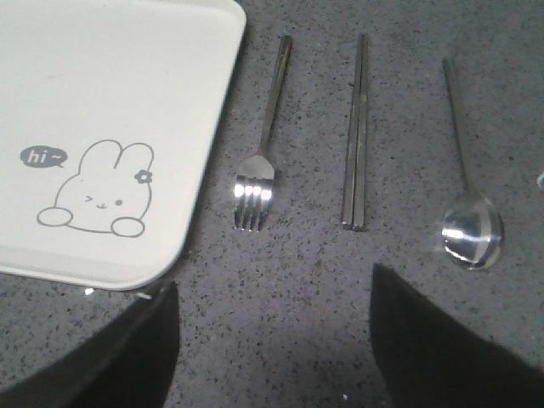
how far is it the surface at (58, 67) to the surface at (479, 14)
About 14.3in
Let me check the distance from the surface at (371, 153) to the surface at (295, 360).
About 5.9in
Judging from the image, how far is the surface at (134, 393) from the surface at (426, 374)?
About 2.3in
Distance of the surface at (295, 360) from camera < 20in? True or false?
True
